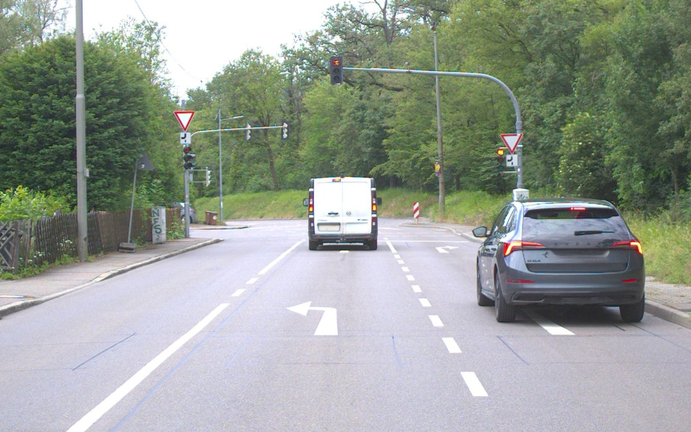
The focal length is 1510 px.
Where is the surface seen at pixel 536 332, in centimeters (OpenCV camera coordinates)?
(214, 130, 1694)

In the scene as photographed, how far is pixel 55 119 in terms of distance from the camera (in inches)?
1491

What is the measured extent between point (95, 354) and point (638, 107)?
116 ft

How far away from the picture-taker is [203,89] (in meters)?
53.5

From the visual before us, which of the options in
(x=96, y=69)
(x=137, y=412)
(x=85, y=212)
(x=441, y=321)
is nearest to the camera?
(x=137, y=412)

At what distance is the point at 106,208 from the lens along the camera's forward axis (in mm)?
38327

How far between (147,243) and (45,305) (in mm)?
20150

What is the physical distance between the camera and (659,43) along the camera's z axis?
47395 mm

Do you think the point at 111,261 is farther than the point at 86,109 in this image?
No

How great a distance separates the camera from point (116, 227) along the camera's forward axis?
37.2m

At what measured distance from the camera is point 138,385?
1224 centimetres

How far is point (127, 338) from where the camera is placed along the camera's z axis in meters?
16.6

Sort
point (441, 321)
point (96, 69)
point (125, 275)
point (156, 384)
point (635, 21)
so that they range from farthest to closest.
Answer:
1. point (635, 21)
2. point (96, 69)
3. point (125, 275)
4. point (441, 321)
5. point (156, 384)

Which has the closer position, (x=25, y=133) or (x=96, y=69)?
(x=96, y=69)

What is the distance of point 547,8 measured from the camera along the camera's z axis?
60.9 m

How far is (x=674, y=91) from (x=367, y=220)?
977 centimetres

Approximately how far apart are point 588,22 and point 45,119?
28402mm

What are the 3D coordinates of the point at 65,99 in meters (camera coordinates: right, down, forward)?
(-7.05, -2.90, 38.13)

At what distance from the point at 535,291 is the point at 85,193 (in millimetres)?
22667

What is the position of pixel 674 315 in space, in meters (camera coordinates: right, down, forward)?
(3.99, 1.19, 18.32)

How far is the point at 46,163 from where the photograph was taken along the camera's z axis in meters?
38.3

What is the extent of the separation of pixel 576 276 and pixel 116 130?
77.2 feet
